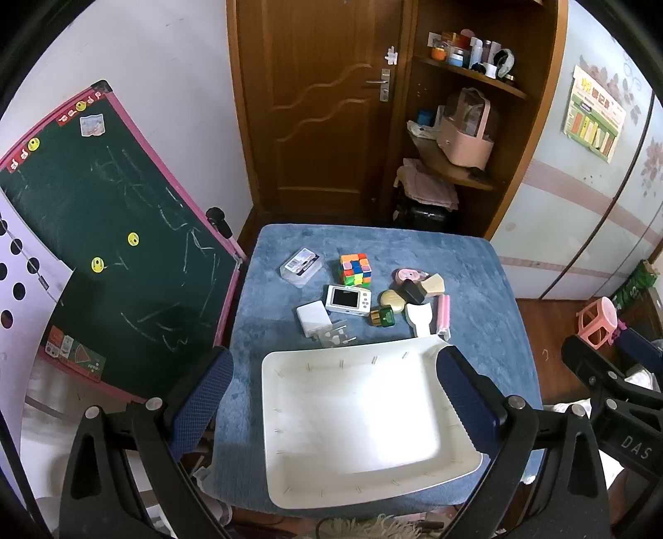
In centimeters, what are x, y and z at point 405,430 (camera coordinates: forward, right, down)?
(37.1, 12.6, 26.5)

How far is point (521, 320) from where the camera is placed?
19.59 inches

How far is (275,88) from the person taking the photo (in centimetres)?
105.2

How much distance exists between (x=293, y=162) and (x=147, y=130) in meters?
0.975

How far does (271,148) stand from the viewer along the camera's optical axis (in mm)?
1352

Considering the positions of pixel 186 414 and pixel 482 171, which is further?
pixel 482 171

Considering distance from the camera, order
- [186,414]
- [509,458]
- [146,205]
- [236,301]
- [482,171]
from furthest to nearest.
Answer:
[482,171] > [236,301] > [146,205] > [186,414] > [509,458]

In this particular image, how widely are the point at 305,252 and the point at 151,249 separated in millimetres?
351

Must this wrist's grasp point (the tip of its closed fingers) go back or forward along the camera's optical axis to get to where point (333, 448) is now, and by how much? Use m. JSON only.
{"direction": "forward", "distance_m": 0.223}

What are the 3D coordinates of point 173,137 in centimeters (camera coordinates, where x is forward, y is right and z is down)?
(68.6, -57.4, -50.7)

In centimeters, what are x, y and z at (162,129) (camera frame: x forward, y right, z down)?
(61.4, -57.7, -50.3)

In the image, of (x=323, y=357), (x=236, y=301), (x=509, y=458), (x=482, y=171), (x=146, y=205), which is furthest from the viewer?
(x=482, y=171)

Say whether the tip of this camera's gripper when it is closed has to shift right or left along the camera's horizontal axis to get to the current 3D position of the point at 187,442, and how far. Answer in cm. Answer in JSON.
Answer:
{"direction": "left", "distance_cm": 5.0}

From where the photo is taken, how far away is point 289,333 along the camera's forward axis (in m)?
0.484

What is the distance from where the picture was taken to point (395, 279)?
56.8 cm

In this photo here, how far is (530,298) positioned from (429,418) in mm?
1487

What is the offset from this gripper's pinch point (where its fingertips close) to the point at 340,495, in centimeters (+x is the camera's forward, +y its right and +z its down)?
(16.1, 1.3, 30.8)

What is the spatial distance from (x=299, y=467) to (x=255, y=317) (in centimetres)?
30.4

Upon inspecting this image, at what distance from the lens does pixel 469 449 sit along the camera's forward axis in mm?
294

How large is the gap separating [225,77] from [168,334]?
47.60 inches

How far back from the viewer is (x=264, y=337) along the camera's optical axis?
47.7 cm

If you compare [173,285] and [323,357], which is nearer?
[323,357]

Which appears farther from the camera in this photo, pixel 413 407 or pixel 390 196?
pixel 390 196

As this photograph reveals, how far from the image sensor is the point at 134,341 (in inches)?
14.76

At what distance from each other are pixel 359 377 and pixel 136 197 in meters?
0.590

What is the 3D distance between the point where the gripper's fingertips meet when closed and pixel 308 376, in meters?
0.336

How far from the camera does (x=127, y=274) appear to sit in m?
0.385
